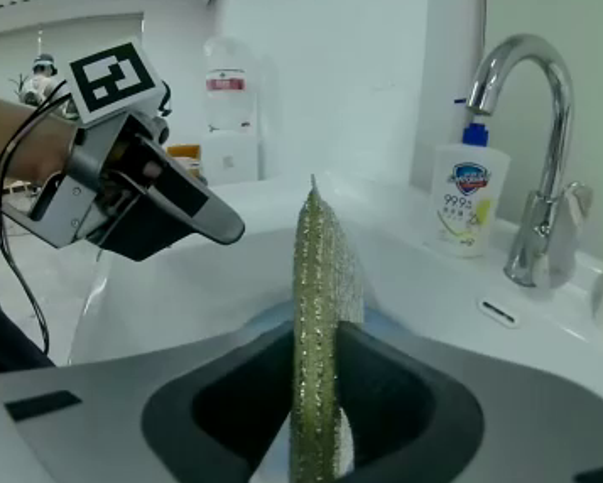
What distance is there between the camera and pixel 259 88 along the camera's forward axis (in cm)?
115.2

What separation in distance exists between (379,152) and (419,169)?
101 mm

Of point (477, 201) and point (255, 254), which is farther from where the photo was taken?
point (255, 254)

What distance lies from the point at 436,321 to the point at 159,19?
168.71 inches

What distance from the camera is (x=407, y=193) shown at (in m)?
0.445

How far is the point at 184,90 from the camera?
2.924 meters

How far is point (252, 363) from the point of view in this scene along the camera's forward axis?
0.271 ft

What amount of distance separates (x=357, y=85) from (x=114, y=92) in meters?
0.537

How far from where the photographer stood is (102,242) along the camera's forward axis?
197mm

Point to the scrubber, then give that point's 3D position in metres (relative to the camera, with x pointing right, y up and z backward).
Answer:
(316,338), at (0.006, -0.040, -0.103)

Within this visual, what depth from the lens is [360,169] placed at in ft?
1.904

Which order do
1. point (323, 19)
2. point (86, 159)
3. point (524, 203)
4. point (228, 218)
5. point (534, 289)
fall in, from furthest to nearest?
point (323, 19), point (524, 203), point (534, 289), point (228, 218), point (86, 159)

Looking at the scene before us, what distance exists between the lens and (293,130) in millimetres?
894

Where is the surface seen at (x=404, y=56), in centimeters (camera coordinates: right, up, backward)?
(19.4, 34.6, -37.8)

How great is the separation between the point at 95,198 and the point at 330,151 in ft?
2.040

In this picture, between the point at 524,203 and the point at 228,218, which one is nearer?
the point at 228,218

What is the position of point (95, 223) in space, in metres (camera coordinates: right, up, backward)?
(-0.153, 0.008, -0.164)

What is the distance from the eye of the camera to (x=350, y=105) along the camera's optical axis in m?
0.560
